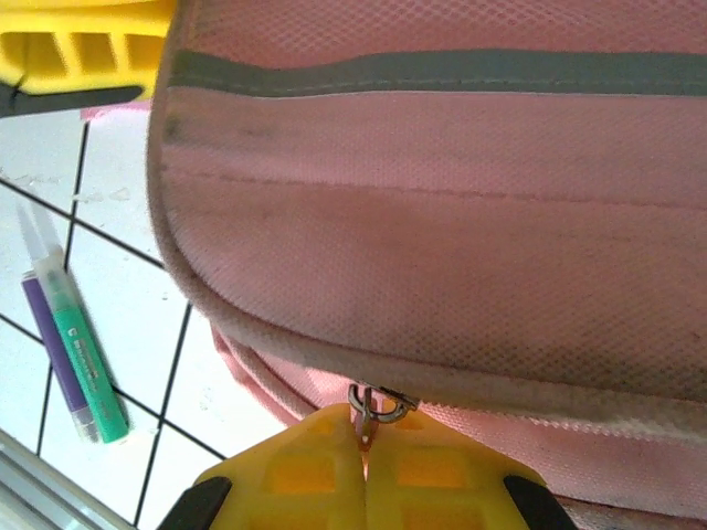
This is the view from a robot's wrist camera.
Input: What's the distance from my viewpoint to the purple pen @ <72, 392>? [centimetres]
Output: Around 29.2 centimetres
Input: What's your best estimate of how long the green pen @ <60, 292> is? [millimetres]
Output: Around 147 millimetres
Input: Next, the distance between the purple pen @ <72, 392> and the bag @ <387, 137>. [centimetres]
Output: Around 30.5 centimetres
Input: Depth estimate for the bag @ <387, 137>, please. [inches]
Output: Around 3.4 inches
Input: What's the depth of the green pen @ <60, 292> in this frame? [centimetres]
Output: Around 28.4 centimetres
